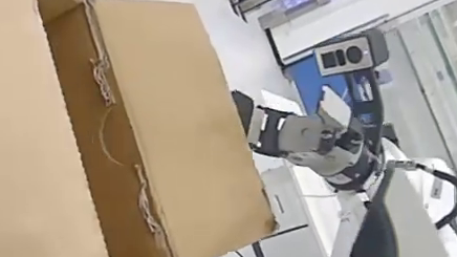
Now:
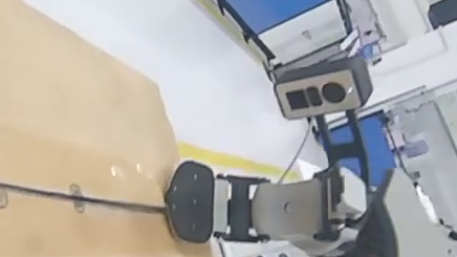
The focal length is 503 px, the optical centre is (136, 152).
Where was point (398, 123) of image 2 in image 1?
hidden
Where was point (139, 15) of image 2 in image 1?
out of view
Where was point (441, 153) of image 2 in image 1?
[403, 81]
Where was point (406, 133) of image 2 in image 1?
hidden
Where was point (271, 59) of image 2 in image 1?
out of view
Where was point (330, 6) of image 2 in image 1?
out of view
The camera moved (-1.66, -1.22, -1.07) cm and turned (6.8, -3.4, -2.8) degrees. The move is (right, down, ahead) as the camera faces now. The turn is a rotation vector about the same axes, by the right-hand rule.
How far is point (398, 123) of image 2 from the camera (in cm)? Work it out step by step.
Same point in image 1: hidden, so can't triangulate
Depth ≈ 640.6 cm
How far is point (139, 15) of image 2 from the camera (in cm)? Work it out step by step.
Same point in image 1: out of view, so can't triangulate
Depth ≈ 282.4 cm
